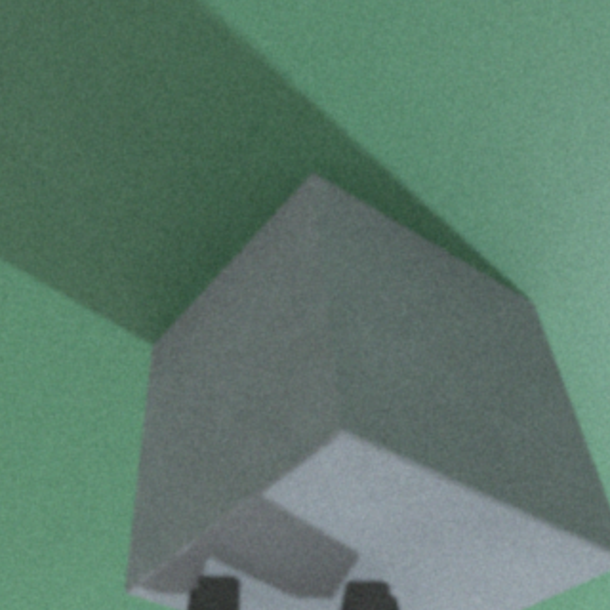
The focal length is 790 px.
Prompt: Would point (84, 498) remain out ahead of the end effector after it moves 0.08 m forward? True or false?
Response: False

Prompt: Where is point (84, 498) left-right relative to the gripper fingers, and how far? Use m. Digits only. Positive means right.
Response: -0.047

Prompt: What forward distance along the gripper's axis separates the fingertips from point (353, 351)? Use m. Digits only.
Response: 0.014

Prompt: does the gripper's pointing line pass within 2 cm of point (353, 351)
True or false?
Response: False

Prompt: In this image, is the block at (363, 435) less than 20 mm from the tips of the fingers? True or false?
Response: False

